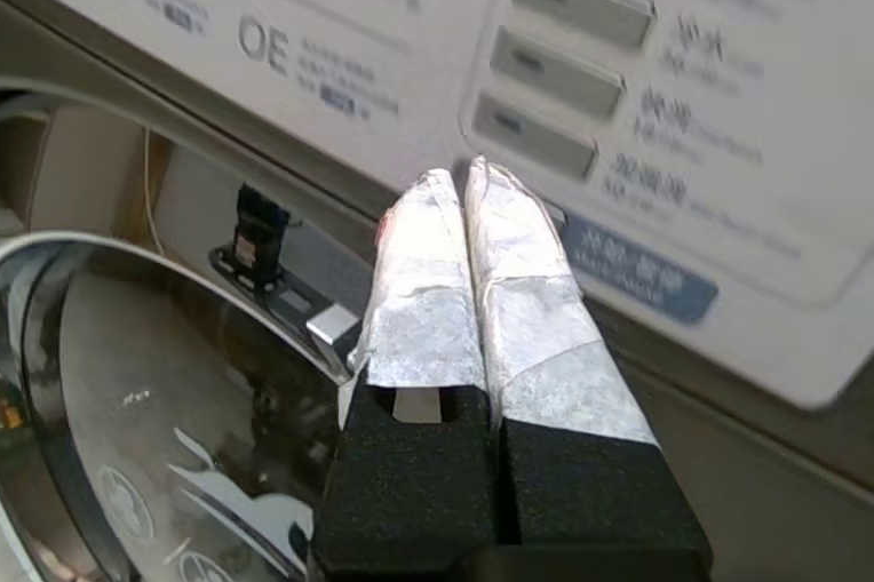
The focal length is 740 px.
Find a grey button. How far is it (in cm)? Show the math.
Pixel: (553, 72)
Edges: (494, 50), (617, 99)
Apparent size = √((617 - 494)² + (99 - 50)²) = 132 px
Physical size ≈ 2.9 cm
Distance from the camera = focal length × physical size / apparent size = 740 × 2.9 / 132 = 16.3 cm
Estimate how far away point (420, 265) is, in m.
0.112
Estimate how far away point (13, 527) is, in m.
0.525
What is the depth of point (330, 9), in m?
0.185
